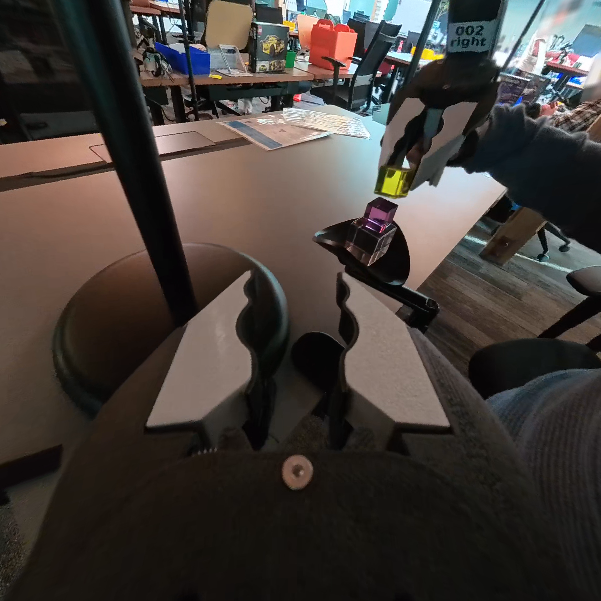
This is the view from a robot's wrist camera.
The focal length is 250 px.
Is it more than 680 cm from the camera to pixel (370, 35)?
no
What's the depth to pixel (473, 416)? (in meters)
approx. 0.065 m
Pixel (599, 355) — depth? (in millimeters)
approx. 1312 mm
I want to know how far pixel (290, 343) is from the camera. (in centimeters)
approx. 30.8 cm
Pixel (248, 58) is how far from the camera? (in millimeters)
approx. 1935 mm
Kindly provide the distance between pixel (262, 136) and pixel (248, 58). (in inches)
approx. 73.7 in
